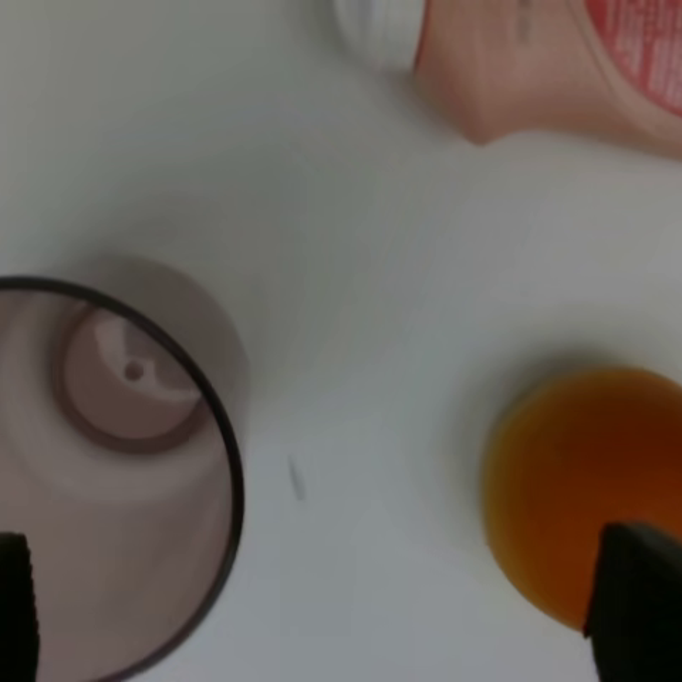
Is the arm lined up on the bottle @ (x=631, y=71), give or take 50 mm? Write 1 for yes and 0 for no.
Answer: 0
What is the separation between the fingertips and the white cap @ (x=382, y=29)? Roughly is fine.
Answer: 132 mm.
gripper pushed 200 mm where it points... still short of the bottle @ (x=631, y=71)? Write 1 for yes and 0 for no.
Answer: 0
